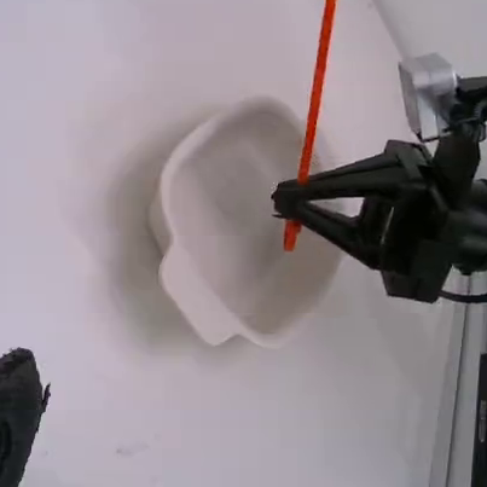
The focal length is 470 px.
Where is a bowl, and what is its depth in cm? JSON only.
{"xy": [189, 271], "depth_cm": 25.5}
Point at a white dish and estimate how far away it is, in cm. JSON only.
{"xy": [189, 307], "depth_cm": 24.8}
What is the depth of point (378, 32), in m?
0.82
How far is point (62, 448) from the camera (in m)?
0.22
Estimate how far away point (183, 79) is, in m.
0.37
